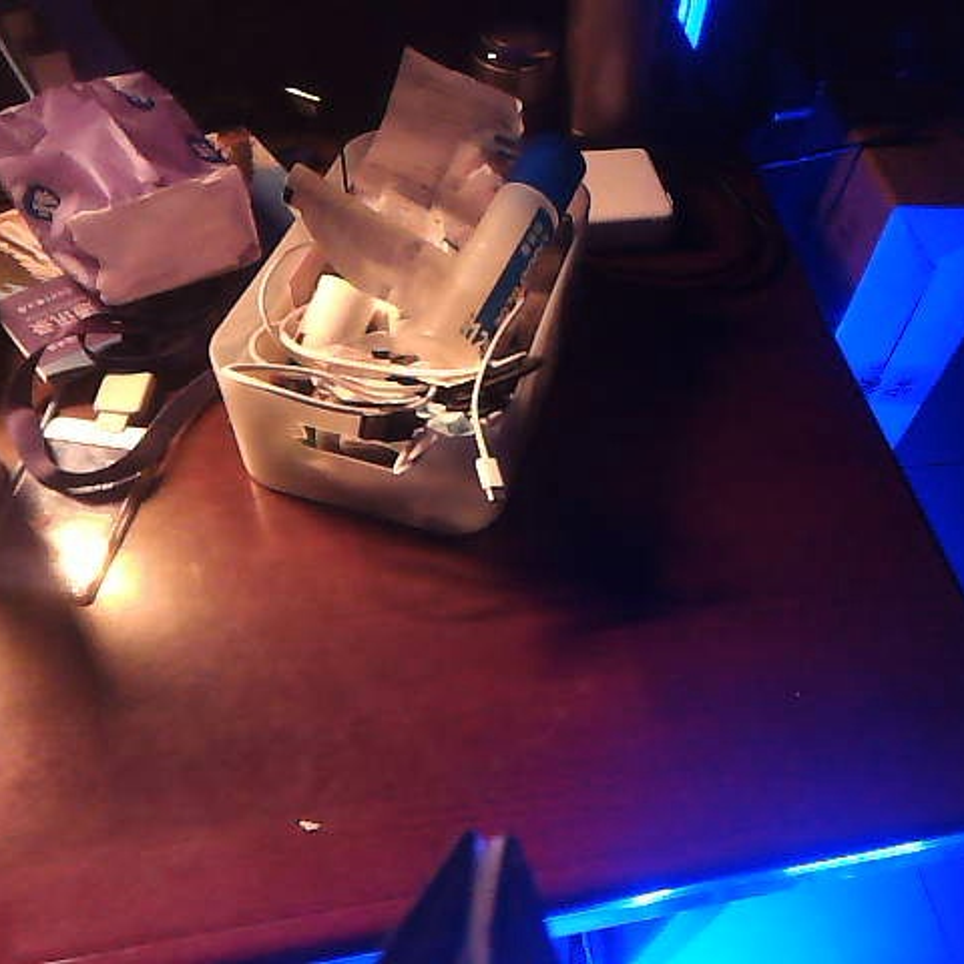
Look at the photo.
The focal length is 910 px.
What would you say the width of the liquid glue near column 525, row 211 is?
1.4 in.
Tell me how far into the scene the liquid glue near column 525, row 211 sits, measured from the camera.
19.9 in.
